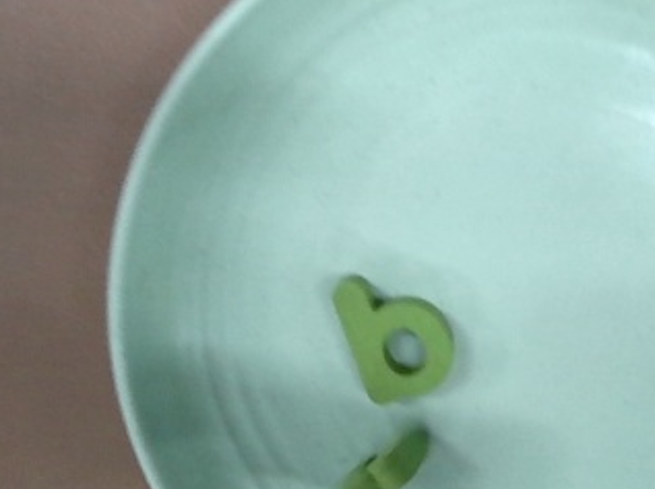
Measured point to point, the surface at (397, 9) and the surface at (298, 364) are 9.0 cm apart.
The distance from the camera to the surface at (383, 225) comes out to 19.8 cm.
The z-distance from the camera to the surface at (267, 388) is 20.8 cm.
